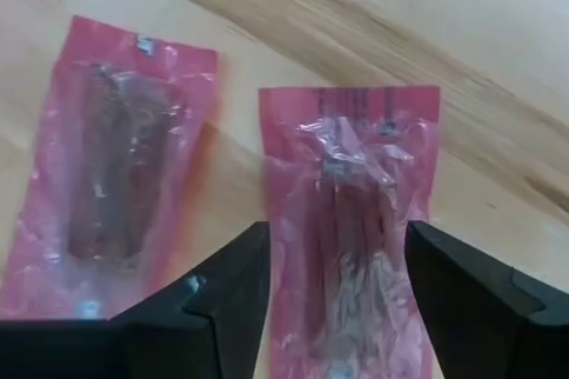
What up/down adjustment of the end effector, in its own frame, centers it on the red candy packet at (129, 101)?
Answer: Up 3.4 centimeters.
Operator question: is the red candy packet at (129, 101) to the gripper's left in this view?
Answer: Yes.
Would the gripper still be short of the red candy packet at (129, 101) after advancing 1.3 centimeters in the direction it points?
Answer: Yes.
